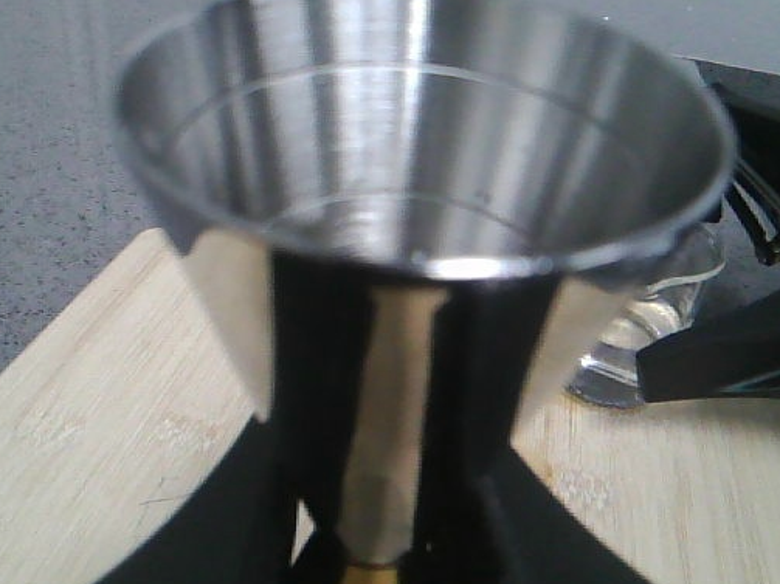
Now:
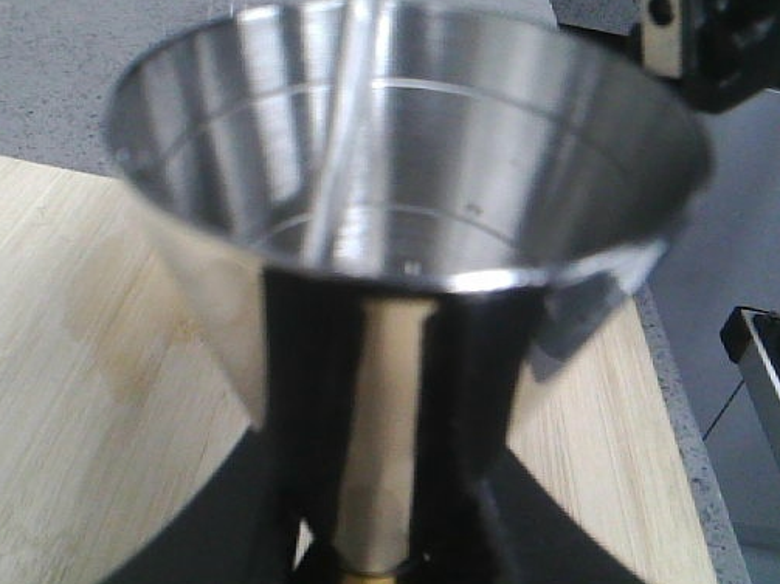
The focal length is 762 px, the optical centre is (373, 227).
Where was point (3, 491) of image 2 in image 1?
hidden
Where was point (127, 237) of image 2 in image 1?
hidden
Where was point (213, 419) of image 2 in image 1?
hidden
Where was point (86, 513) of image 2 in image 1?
hidden
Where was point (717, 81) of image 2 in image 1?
moved
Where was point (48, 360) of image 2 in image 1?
hidden
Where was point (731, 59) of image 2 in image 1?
moved
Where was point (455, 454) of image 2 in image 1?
on the gripper
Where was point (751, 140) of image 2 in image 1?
out of view
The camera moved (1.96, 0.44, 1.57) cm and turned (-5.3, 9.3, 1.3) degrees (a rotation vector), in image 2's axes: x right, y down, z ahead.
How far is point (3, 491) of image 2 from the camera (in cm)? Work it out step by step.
Match in image 1: hidden, so can't triangulate
Depth by eye ≈ 18.8 cm
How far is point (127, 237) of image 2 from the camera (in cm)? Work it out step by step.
Match in image 1: hidden, so can't triangulate
Depth by eye ≈ 27.3 cm
